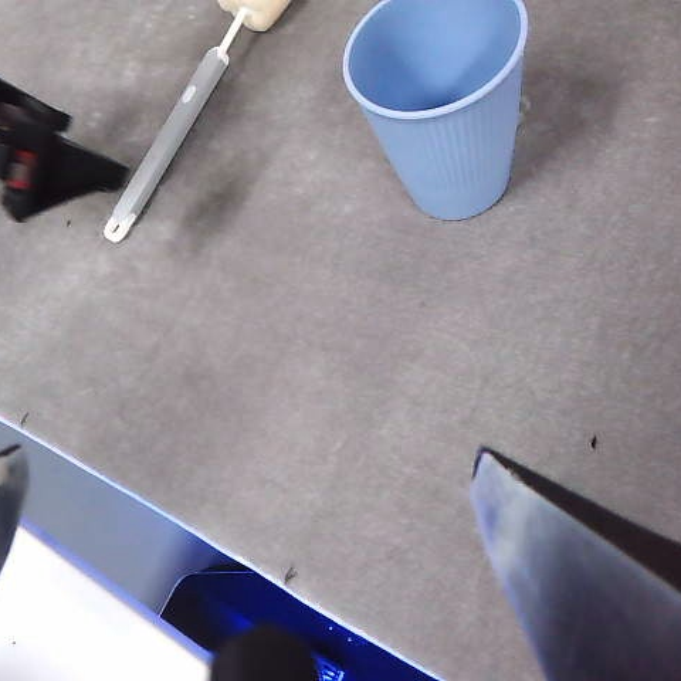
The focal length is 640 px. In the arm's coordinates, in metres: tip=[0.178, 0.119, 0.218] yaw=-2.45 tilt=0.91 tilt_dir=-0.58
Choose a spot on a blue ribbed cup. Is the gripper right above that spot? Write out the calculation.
Blue ribbed cup: at (433, 67)
Where the gripper would land: (404, 586)
Offset right in the image ≈ 0.052 m
Offset up in the image ≈ 0.251 m
Image right, in the arm's axes = (cos(yaw), sin(yaw)) = (cos(-2.45), sin(-2.45)) = (-0.770, -0.638)
Image up, in the arm's axes = (-sin(yaw), cos(yaw)) = (0.638, -0.770)
Move = offset right · image right + offset up · image up = 0.052 · (-0.770, -0.638) + 0.251 · (0.638, -0.770) = (0.120, -0.226) m
New position = tip + move = (0.178, 0.119) + (0.120, -0.226) = (0.298, -0.107) m
Length of the move = √(0.120² + (-0.226)²) = 0.256 m
Lined up (within 0.02 m)? 0.256 ≥ 0.02, so no
